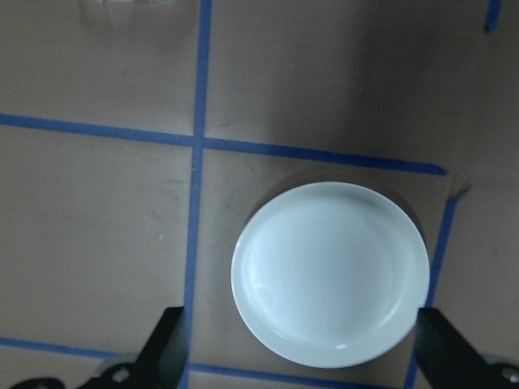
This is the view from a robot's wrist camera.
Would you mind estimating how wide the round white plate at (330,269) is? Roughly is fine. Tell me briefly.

Looks like 183 millimetres.

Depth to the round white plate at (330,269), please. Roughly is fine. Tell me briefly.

Roughly 363 millimetres from the viewpoint.

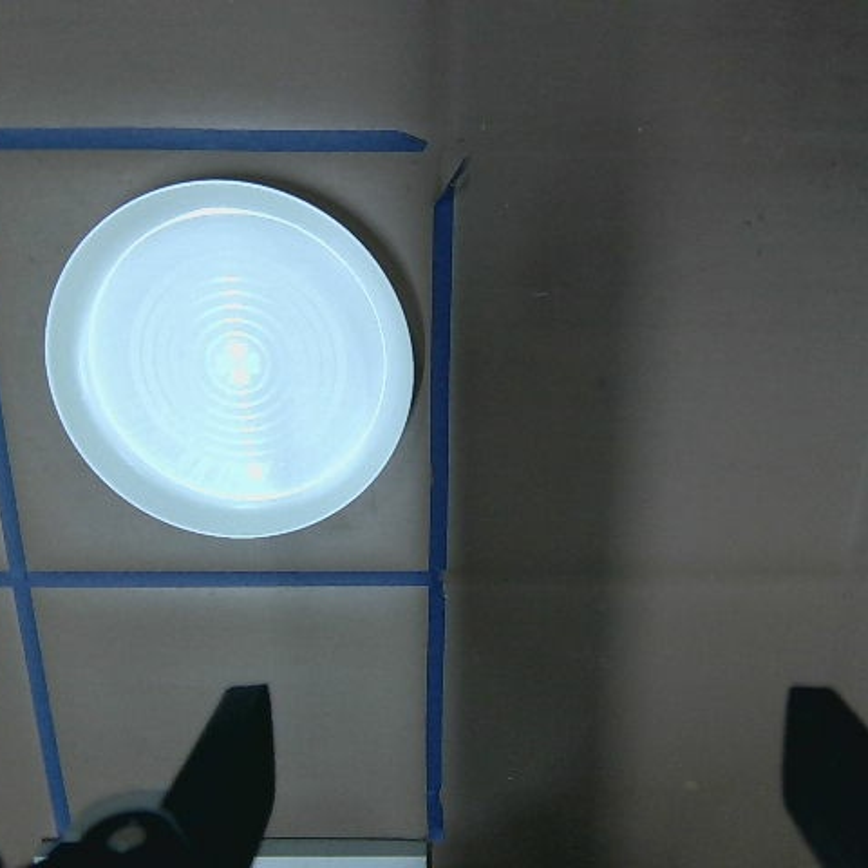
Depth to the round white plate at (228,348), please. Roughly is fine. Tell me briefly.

Roughly 427 millimetres from the viewpoint.

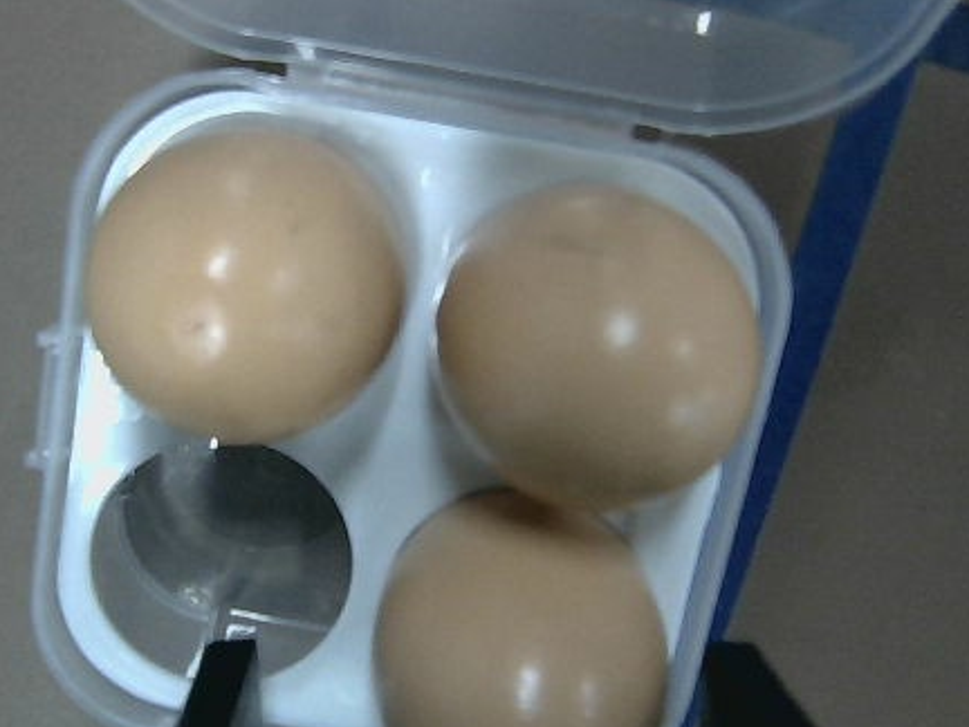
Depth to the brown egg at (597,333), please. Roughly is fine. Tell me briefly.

Roughly 125 millimetres from the viewpoint.

